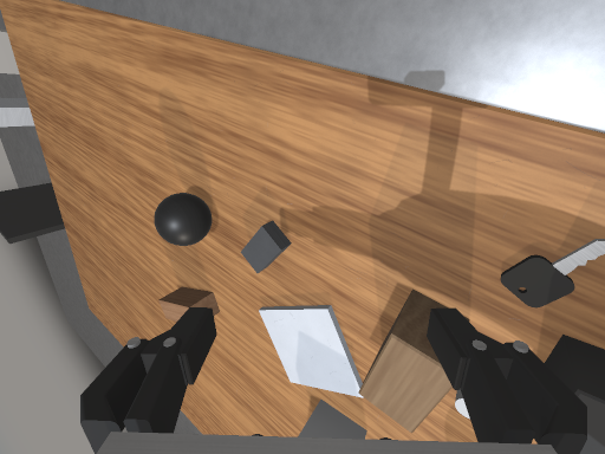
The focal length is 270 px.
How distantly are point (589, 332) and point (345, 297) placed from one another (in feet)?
0.495

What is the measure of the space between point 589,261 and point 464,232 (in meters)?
0.057

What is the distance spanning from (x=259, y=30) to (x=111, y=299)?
90.0cm

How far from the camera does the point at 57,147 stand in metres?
0.505

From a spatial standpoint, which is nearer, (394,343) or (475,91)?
(394,343)

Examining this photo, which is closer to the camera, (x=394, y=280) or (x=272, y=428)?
(x=394, y=280)

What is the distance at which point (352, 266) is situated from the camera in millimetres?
226

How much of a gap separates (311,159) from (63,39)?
406 millimetres

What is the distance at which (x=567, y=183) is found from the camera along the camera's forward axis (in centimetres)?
13.6

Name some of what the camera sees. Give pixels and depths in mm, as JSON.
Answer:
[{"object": "key", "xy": [548, 274], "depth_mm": 150}, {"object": "block", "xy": [408, 368], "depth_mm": 162}, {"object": "ball", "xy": [182, 219], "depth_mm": 266}, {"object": "tile", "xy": [312, 348], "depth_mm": 280}]

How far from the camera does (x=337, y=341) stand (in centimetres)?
25.6

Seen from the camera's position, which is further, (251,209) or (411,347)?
(251,209)

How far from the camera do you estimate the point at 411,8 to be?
2.128 feet

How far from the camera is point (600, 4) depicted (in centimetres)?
49.5

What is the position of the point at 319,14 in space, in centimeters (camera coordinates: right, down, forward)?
(4.8, -59.7, 76.7)

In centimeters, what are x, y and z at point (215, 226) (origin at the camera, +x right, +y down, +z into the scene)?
(-10.0, -0.1, 31.3)

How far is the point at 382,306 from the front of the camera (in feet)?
0.732

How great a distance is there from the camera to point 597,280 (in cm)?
14.2
